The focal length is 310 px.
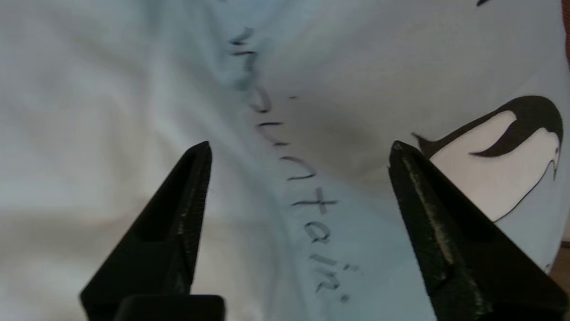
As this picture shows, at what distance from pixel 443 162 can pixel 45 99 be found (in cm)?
18.8

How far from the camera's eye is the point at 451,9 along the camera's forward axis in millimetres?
132

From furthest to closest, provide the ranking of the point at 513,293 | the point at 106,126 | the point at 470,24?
the point at 106,126
the point at 470,24
the point at 513,293

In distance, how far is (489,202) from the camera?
15.6 cm

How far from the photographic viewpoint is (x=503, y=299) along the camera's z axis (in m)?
0.06

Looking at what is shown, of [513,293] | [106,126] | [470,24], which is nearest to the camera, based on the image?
[513,293]

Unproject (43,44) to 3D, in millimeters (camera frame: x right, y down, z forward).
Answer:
(-114, -55, 140)

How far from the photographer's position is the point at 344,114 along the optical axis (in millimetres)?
133

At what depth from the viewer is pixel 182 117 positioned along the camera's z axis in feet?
0.61

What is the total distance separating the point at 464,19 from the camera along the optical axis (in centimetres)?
13.5

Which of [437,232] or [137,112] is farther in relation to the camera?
[137,112]

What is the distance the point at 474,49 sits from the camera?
0.454 ft

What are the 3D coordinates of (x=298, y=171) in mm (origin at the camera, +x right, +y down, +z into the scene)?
(6, 6, 159)

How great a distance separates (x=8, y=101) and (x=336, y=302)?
19.3 cm

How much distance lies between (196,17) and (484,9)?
13.2cm

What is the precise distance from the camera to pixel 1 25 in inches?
5.13

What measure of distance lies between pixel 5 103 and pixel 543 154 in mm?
276

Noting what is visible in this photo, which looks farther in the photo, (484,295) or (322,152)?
(322,152)

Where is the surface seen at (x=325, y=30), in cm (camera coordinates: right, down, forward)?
(1.6, -5.3, 12.4)

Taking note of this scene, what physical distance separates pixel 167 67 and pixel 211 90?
31 mm

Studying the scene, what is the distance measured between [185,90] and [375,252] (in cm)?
14.6

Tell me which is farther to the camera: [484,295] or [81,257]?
[81,257]

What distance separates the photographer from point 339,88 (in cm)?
13.0
